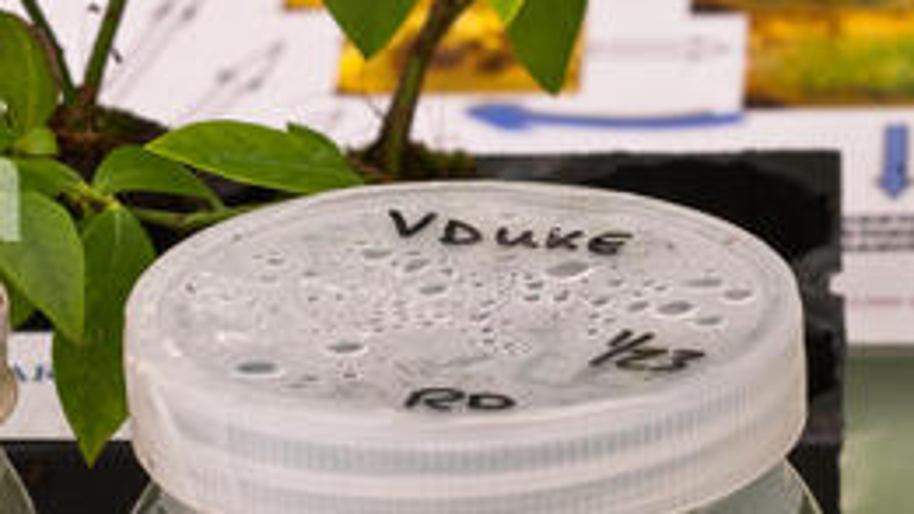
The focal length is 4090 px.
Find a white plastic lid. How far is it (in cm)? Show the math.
Pixel: (464, 365)
Edge pixels: (134, 379), (800, 358)
Size in the image = √((800 - 134)² + (379 - 358)²) = 666 px
Physical size ≈ 6.8 cm
Distance = focal length × physical size / size in the image = 4090 × 6.8 / 666 = 41.8 cm
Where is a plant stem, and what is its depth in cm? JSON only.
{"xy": [421, 64], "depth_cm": 54.7}
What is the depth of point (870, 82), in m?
0.63
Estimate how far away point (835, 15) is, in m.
0.65
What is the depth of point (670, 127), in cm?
62.4
